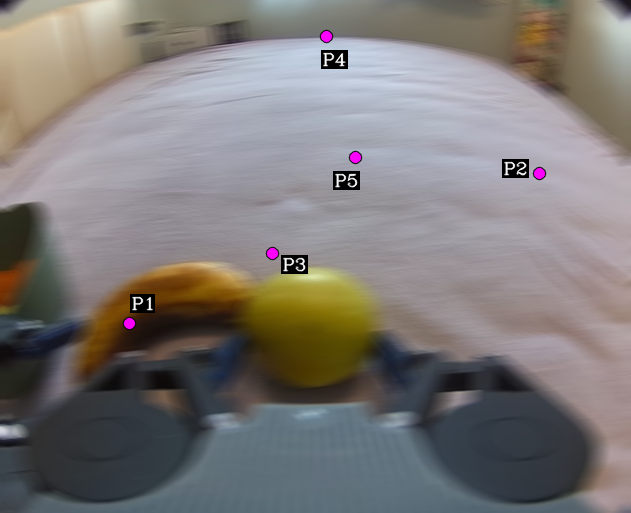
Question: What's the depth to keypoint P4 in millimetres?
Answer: 1517 millimetres

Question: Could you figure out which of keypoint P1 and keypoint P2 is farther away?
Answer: keypoint P2

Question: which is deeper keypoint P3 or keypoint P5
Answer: keypoint P5

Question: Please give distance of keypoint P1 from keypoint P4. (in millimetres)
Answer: 2072 millimetres

